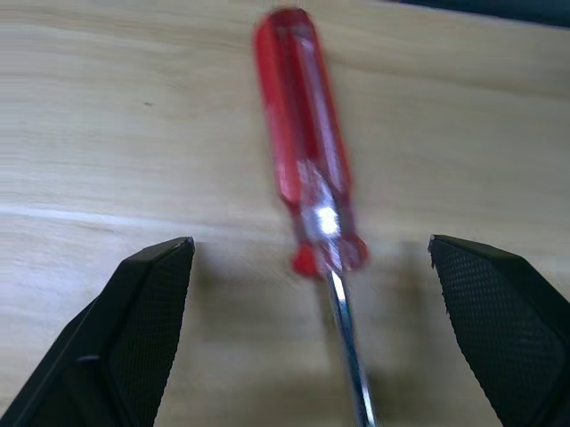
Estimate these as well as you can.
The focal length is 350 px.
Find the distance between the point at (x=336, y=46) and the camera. 12.7cm.
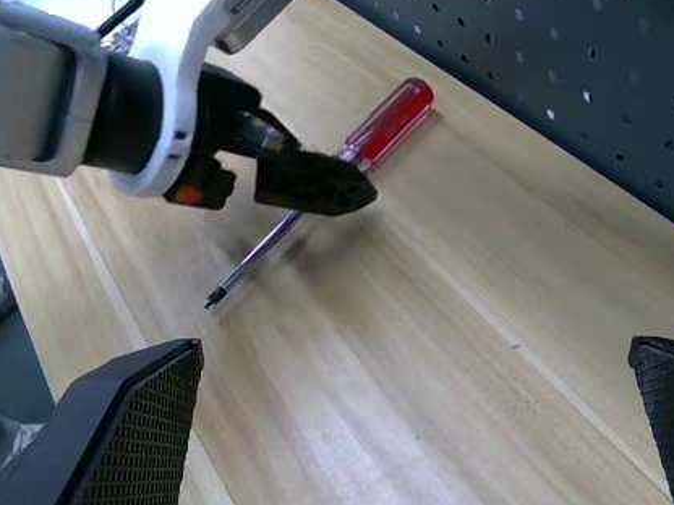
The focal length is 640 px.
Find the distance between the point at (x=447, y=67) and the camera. 40.3cm.
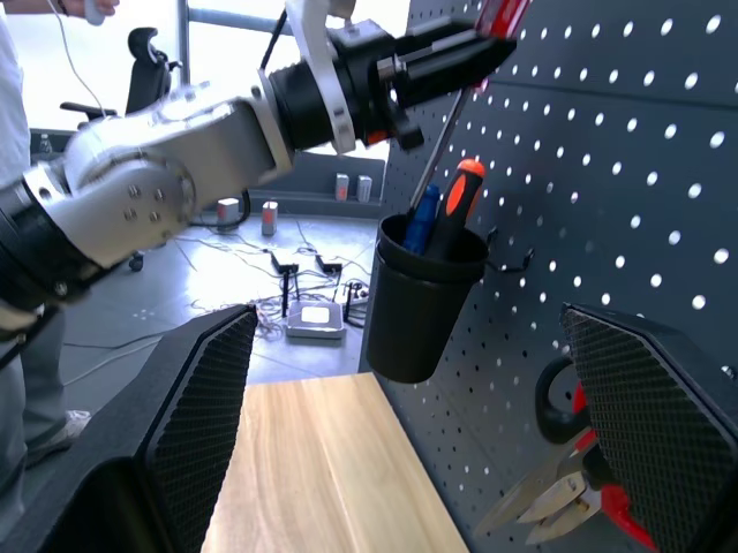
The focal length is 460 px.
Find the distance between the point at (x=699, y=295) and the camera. 20.8cm.
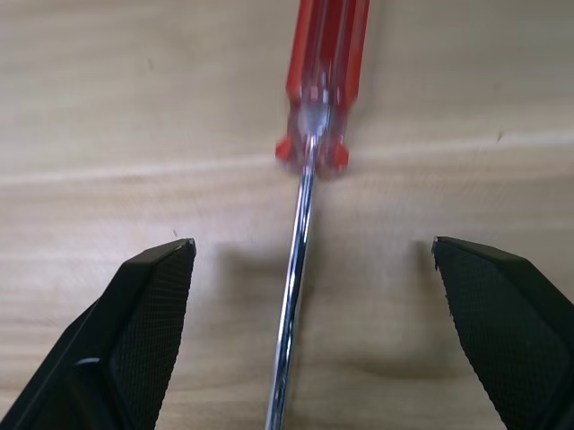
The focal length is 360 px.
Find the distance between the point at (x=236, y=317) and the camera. 11.6cm.
